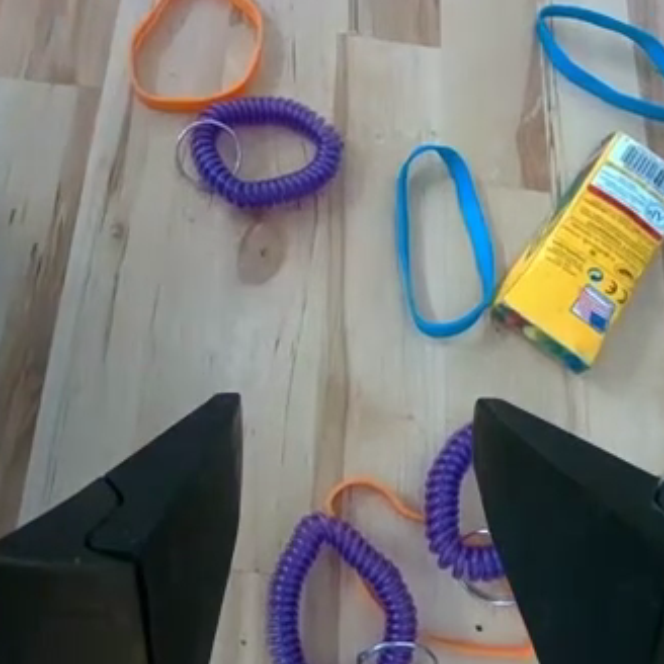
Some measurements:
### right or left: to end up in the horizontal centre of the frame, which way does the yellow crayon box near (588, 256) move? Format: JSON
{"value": "left"}

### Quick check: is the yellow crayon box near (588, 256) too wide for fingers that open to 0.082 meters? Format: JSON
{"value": false}

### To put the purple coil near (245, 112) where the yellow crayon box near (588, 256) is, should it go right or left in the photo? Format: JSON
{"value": "right"}

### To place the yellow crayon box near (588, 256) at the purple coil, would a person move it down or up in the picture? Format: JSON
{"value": "up"}

